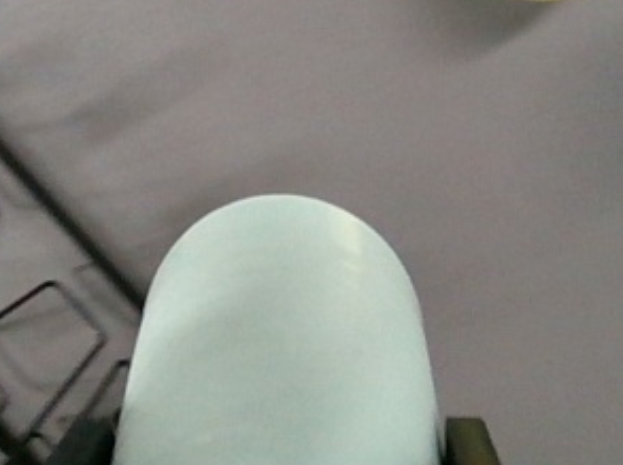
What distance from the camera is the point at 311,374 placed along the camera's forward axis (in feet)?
0.481

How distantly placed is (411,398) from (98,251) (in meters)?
0.315

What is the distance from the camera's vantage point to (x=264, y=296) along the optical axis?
0.165 m

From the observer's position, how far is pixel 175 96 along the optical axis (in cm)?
40.0

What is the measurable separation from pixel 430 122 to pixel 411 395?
257mm

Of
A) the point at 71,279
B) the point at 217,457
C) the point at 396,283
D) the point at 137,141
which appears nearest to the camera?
the point at 217,457

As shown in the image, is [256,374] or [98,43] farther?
[98,43]

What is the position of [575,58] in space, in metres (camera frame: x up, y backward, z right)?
(0.081, -0.374, 0.122)

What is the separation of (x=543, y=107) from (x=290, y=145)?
0.122 meters

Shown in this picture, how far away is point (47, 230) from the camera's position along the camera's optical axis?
43.6 cm

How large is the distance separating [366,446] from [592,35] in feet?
0.953

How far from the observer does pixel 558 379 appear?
443mm

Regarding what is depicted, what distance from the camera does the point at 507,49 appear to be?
0.375 m

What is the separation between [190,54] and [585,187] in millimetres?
202

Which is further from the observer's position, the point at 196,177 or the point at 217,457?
the point at 196,177

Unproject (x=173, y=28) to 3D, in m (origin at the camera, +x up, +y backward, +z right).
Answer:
(0.097, -0.386, -0.066)

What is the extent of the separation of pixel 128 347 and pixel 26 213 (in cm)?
9.2

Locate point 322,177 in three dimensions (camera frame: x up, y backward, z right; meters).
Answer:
(0.028, -0.409, 0.005)

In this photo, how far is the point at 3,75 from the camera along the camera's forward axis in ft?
1.326

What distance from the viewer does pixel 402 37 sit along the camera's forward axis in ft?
1.239

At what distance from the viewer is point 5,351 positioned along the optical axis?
470mm

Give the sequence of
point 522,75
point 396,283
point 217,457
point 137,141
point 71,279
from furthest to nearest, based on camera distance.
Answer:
point 71,279, point 137,141, point 522,75, point 396,283, point 217,457

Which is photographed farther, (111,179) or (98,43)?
(111,179)
